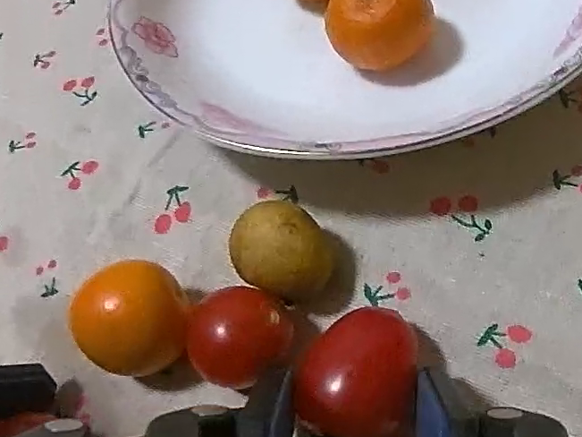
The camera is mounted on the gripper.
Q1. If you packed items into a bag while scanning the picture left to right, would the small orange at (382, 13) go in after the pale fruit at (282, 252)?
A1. Yes

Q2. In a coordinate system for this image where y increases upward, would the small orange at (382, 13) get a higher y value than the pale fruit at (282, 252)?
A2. Yes

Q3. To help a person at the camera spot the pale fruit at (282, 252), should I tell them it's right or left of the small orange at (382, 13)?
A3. Left

